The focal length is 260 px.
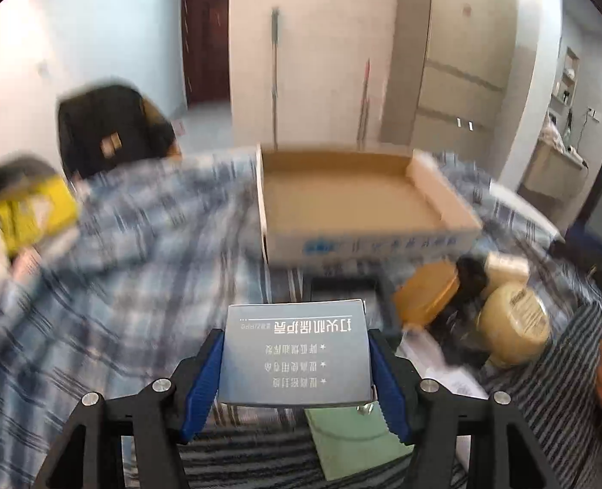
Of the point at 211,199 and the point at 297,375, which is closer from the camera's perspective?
the point at 297,375

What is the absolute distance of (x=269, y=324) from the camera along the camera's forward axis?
0.109m

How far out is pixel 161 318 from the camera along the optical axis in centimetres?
19.4

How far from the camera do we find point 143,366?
0.159 metres

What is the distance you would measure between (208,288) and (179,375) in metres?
0.149

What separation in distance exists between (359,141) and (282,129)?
0.485 metres

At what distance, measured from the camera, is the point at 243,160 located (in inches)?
15.76

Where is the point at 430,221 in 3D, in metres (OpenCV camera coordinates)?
(0.169, -0.032, 0.314)

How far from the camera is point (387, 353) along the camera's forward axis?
8.9cm

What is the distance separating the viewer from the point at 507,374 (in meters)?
0.148

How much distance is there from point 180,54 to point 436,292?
15.038 feet

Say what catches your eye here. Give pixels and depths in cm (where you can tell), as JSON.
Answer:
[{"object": "blue plaid cloth", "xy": [137, 276], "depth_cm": 22.5}, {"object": "pale green card", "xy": [356, 439], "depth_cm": 11.8}, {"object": "yellow package", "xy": [32, 209]}, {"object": "open cardboard tray", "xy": [351, 203], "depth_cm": 32.6}]

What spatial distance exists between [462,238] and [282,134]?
59.29 inches

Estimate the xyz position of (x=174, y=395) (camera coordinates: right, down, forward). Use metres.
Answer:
(-0.039, 0.046, 0.064)

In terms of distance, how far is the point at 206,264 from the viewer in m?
0.242

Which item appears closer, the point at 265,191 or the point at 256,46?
the point at 265,191

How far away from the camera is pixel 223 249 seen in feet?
0.814

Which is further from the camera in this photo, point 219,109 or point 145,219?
point 219,109
